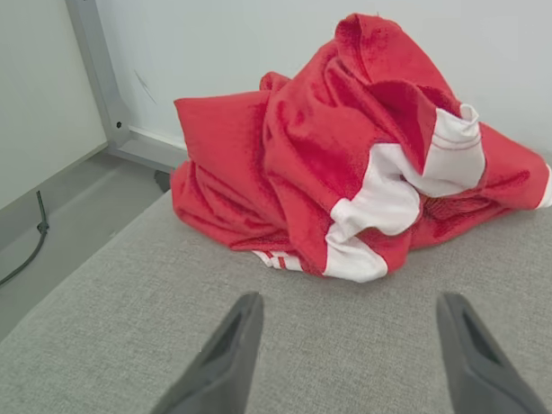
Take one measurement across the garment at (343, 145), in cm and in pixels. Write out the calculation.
Actual size ≈ 14.1 cm
Edges: (308, 61), (396, 270)
Size in pixels = √((396 - 308)² + (270 - 61)²) = 227 px
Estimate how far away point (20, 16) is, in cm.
58.9
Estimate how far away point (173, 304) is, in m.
0.266
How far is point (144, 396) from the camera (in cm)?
22.7
